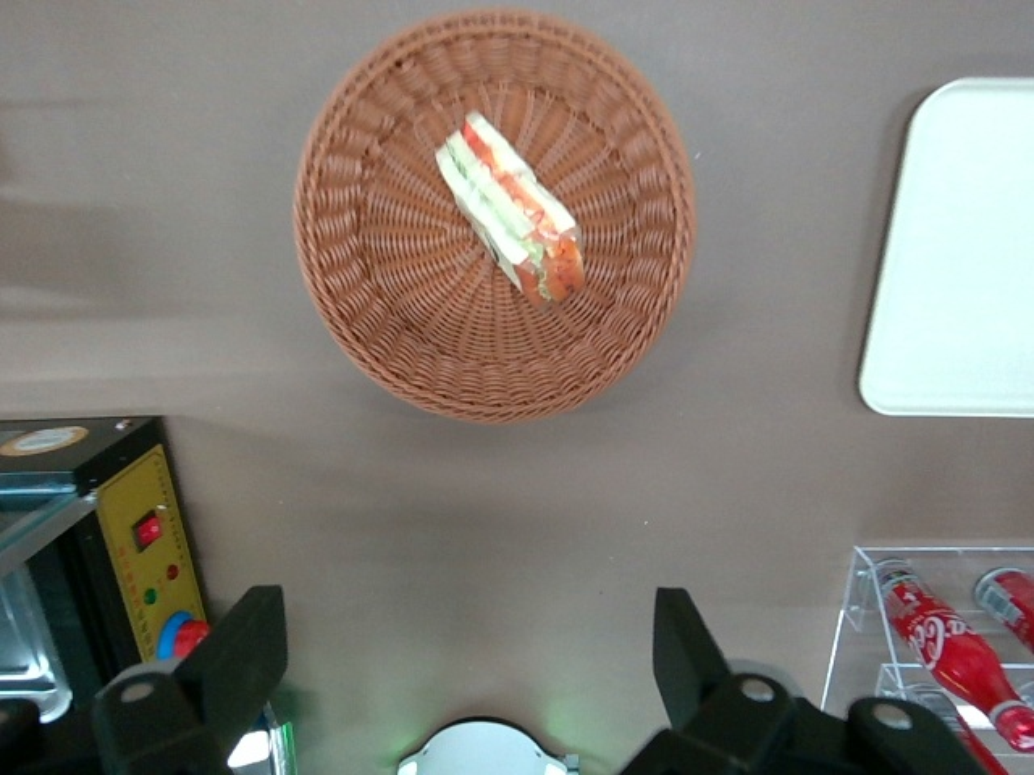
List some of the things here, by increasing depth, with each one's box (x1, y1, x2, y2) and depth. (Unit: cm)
- wrapped sandwich: [436, 113, 585, 307], 39.0 cm
- black and yellow machine: [0, 417, 208, 720], 48.2 cm
- red soda can: [874, 559, 1034, 752], 49.6 cm
- brown wicker basket: [294, 10, 695, 423], 51.2 cm
- white tray: [860, 79, 1034, 417], 52.6 cm
- clear acrylic organizer: [822, 547, 1034, 775], 64.1 cm

